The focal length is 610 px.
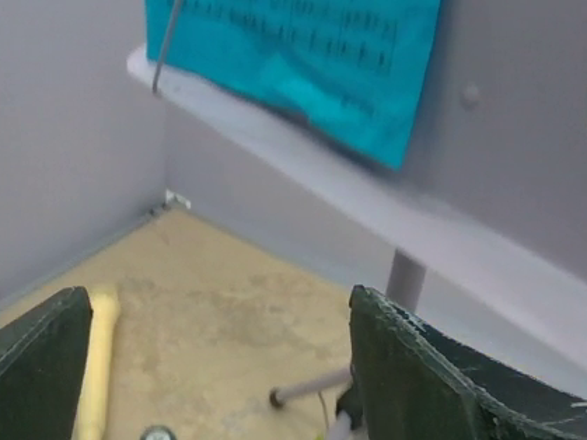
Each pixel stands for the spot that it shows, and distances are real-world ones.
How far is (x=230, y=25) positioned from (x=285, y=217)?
621mm

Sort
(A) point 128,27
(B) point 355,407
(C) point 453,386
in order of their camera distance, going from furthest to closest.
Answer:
1. (A) point 128,27
2. (B) point 355,407
3. (C) point 453,386

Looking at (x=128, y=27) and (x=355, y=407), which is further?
(x=128, y=27)

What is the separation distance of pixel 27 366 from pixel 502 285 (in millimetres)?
181

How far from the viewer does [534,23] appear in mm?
216

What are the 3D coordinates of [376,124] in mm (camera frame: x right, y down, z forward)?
(34, -41, 266)

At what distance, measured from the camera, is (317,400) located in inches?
28.26

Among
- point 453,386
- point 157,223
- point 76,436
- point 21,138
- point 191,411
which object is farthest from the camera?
point 157,223

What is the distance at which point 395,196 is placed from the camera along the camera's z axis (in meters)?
0.27

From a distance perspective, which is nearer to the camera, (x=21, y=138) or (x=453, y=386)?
(x=453, y=386)

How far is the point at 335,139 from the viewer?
304 millimetres

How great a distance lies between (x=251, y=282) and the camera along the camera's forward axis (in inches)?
34.70

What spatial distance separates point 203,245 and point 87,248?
0.607 ft

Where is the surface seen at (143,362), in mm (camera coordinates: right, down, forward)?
(-186, 176, 735)

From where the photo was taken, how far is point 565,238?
0.23m

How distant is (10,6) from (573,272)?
68.4cm

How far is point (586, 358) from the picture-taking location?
8.13 inches

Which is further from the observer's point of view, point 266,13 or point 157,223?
point 157,223

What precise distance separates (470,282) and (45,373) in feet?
0.55

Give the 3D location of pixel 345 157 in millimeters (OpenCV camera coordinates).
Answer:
(24, -29, 294)

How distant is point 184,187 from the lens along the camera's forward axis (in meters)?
1.04

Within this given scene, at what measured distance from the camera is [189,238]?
95.5cm

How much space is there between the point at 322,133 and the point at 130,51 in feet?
2.15
